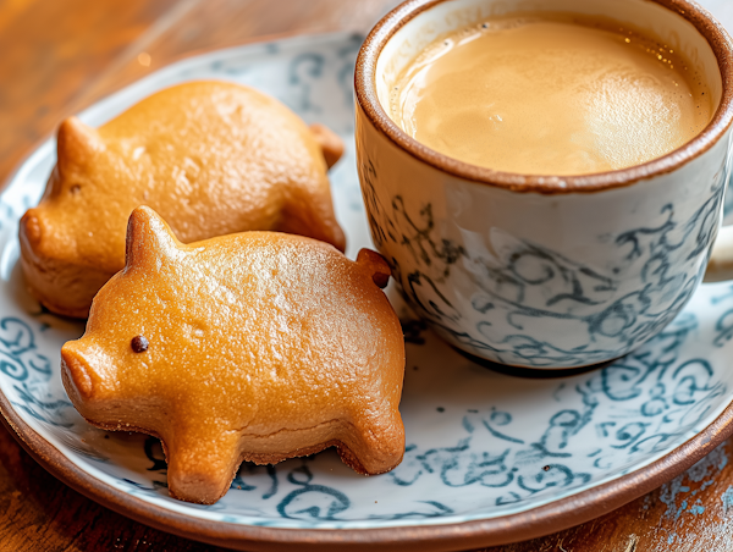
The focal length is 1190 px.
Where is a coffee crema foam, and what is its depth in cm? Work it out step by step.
Location: (551, 97)
Endpoints: (392, 94), (710, 101)
Size in pixels = sqrt((710 - 392)**2 + (101 - 94)**2) = 318 px
True size ~ 8.1 cm
Distance = focal length * true size / size in pixels = 1190 * 8.1 / 318 = 30.3 cm
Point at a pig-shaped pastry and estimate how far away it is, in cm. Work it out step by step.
Location: (242, 354)
Endpoints: (69, 342), (403, 371)
Size in pixels = sqrt((403 - 69)**2 + (371 - 342)**2) = 335 px
True size ~ 7.8 cm
Distance = focal length * true size / size in pixels = 1190 * 7.8 / 335 = 27.7 cm
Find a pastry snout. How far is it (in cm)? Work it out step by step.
Location: (77, 373)
Endpoints: (70, 341), (83, 399)
Size in pixels = sqrt((83 - 70)**2 + (399 - 341)**2) = 59 px
True size ~ 1.4 cm
Distance = focal length * true size / size in pixels = 1190 * 1.4 / 59 = 28.2 cm
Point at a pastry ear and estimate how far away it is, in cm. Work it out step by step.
Location: (148, 237)
Endpoints: (142, 263), (148, 207)
Size in pixels = sqrt((148 - 142)**2 + (263 - 207)**2) = 56 px
True size ~ 1.4 cm
Distance = focal length * true size / size in pixels = 1190 * 1.4 / 56 = 29.8 cm
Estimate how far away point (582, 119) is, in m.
0.293
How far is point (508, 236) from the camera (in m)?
0.266
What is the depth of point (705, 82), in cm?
29.7
